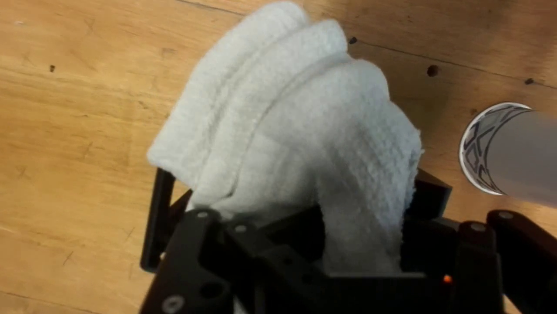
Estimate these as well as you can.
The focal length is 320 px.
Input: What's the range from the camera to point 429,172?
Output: 0.274 m from the camera.
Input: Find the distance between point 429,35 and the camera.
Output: Roughly 0.252 m.
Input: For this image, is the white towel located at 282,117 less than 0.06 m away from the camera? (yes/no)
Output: no
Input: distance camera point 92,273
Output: Point 92,273 sits about 0.310 m away.
